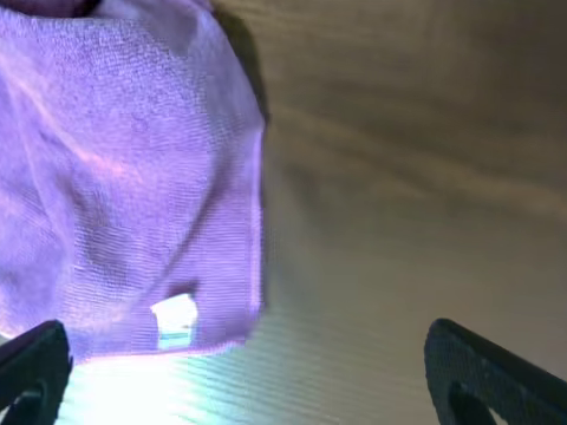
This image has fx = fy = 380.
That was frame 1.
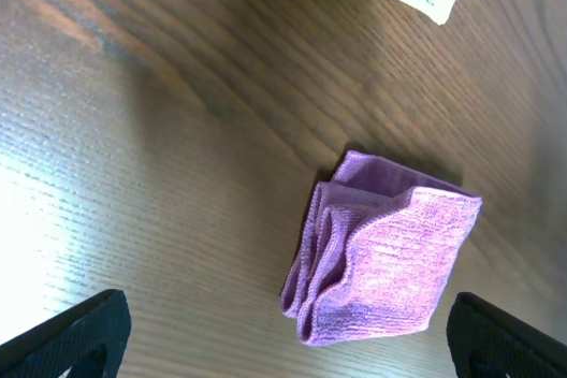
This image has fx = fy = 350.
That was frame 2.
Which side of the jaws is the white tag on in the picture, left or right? Right
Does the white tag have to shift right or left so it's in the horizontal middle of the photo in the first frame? Right
